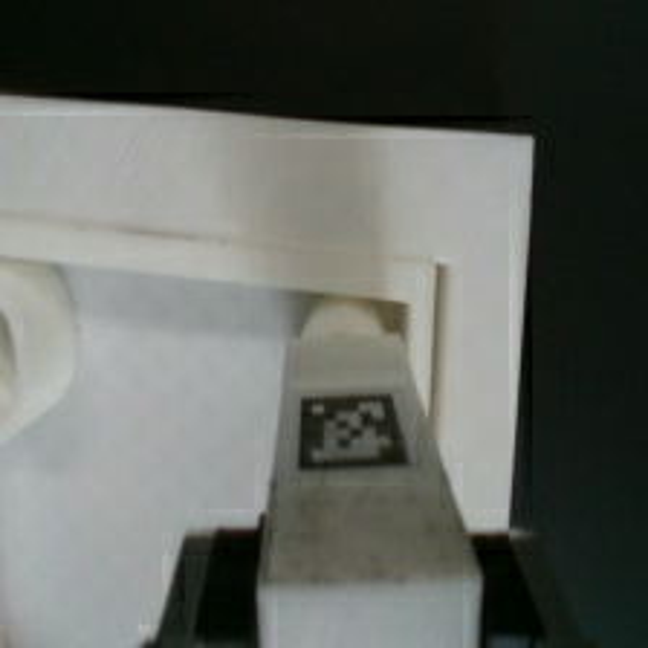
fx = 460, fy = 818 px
Question: I want to know how far the point at (337, 198) is from the camera. (Unit: m) Digits only.
Answer: 0.128

Question: Roughly how far is the point at (371, 102) from the point at (224, 79) in the actual scene? (Unit: m) Digits only.
Answer: 0.049

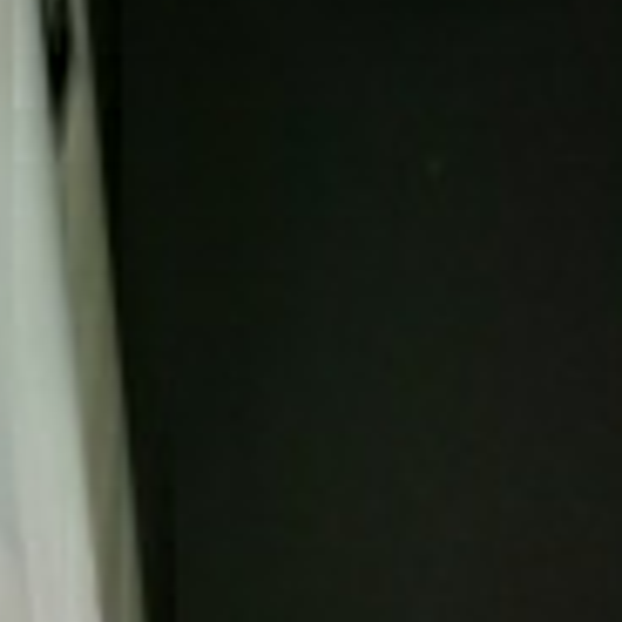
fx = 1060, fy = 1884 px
Question: I want to know how far the point at (104, 240) is from the camera. (Unit: m) Digits only.
Answer: 0.122

Question: Roughly how far is the point at (321, 273) from the point at (206, 334) in the actual scene? (Unit: m) Digits only.
Answer: 0.014

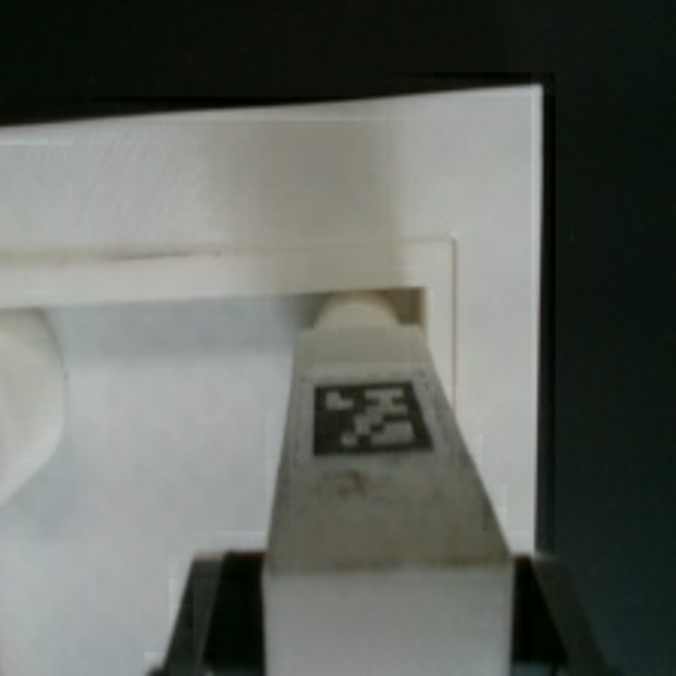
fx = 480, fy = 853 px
Question: I want to know how far the point at (140, 629) is from the camera. (Unit: m) Digits only.
Answer: 0.169

Question: Roughly how far is the point at (279, 34) from the point at (559, 599) in the actual scene? (Unit: m) Digits only.
Answer: 0.113

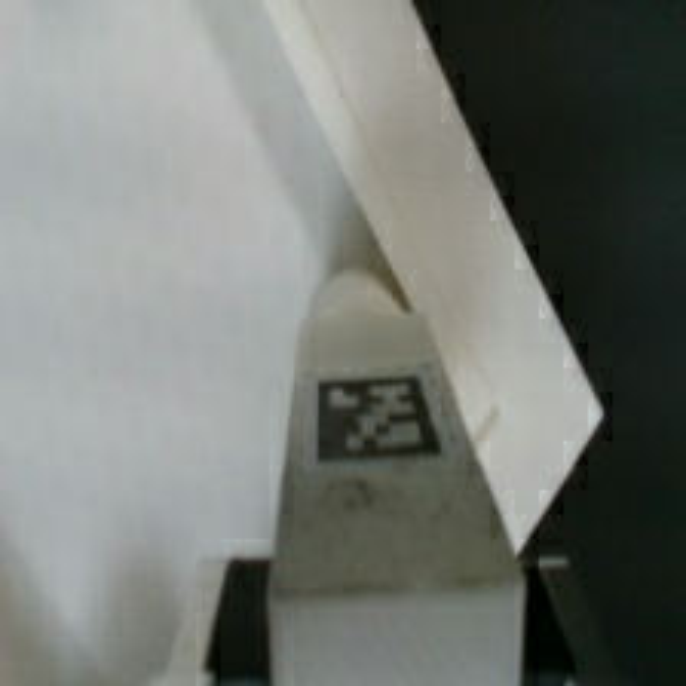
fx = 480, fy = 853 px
Question: I want to know how far the point at (537, 53) is from the camera. (Unit: m) Digits only.
Answer: 0.146

Question: Roughly how far is the point at (176, 108) from the point at (586, 35) in the actual scene? (Unit: m) Digits only.
Answer: 0.123

